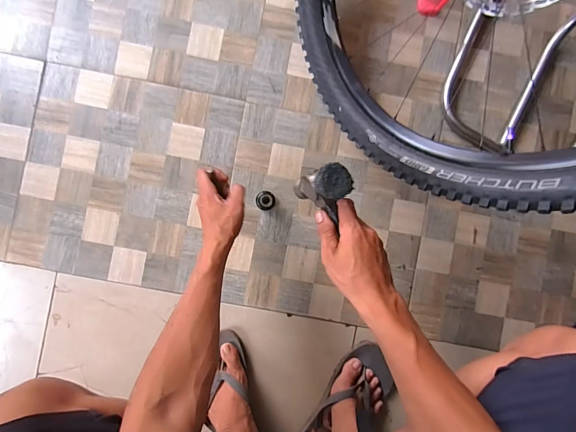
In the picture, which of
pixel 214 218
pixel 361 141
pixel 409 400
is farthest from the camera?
pixel 361 141

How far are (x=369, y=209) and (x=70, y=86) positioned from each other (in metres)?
0.645

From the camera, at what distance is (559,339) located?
1.471 ft

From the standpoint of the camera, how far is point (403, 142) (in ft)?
1.863

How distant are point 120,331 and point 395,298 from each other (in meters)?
0.529

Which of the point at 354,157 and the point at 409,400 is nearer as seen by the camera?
the point at 409,400

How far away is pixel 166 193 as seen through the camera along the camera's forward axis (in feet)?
2.185

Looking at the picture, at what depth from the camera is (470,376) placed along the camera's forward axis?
49.7cm

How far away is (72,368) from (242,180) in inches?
19.67

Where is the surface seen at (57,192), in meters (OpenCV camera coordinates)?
(-0.454, -0.047, 0.643)

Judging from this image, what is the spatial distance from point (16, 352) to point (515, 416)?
0.820 metres

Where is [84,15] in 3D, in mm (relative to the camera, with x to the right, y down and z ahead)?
(-402, -395, 632)

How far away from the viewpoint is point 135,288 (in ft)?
2.177

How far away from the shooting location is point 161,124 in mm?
659

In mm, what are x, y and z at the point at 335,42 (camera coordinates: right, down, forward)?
(84, -315, 610)

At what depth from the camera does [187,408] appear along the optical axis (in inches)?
14.27

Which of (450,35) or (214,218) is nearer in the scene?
(214,218)

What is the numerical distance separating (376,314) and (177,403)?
236mm

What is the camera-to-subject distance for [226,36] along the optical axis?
66.2cm

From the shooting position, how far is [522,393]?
41.1 cm

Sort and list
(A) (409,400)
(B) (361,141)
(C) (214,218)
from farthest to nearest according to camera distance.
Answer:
(B) (361,141), (C) (214,218), (A) (409,400)

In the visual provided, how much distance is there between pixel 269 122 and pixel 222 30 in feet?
0.678
